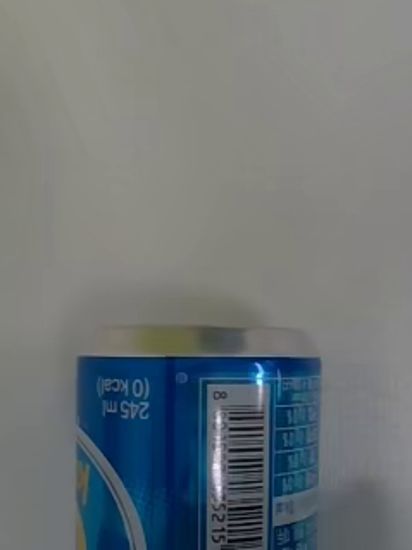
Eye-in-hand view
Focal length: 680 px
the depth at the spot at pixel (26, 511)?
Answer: Roughly 0.166 metres
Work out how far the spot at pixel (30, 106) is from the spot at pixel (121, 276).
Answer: Roughly 0.049 metres
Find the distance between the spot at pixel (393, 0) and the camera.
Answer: Roughly 0.183 metres
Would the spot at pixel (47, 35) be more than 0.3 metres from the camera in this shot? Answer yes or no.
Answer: No
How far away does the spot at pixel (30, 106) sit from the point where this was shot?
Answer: Roughly 0.181 metres
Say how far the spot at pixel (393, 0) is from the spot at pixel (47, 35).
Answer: Roughly 0.088 metres
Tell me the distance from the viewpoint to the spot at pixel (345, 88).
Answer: Roughly 0.181 metres
